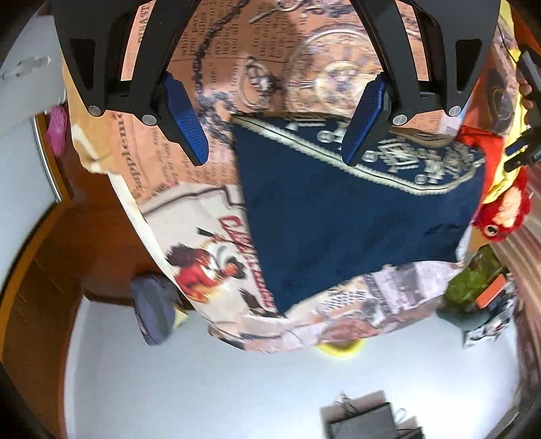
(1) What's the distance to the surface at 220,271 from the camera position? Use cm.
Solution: I'd say 39.5 cm.
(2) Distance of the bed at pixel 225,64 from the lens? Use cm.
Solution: 16.5 cm, roughly.
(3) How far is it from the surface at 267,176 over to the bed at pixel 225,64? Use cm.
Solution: Roughly 13.1 cm in a straight line.
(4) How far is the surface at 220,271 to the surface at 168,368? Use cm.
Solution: Around 120.2 cm.
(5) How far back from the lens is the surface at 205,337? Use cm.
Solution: That's 116.7 cm.
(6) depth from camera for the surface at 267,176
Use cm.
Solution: The camera is 22.2 cm from the surface at 267,176.
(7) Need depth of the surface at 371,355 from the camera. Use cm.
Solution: 103.0 cm.
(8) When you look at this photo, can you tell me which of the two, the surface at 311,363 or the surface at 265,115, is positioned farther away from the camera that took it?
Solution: Looks like the surface at 311,363.
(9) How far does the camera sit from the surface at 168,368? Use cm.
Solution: 94.3 cm or so.
